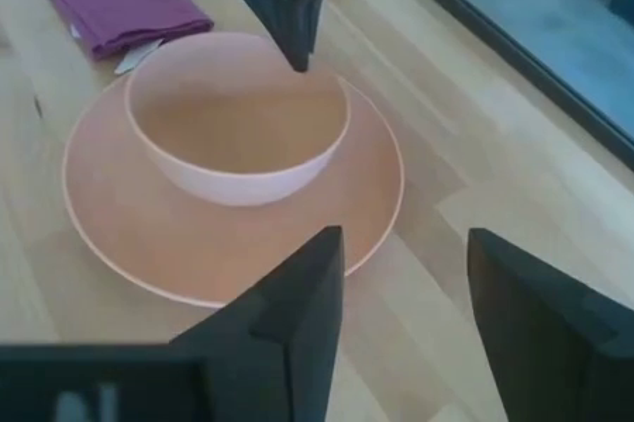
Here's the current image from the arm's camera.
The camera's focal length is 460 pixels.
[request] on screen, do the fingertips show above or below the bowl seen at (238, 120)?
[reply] Below.
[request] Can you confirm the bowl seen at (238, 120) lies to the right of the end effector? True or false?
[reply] false
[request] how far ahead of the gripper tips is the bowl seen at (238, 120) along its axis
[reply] Approximately 31.4 centimeters.
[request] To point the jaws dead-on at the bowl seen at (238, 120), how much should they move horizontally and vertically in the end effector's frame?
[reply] Left 13.3 centimeters, then down 5.0 centimeters.
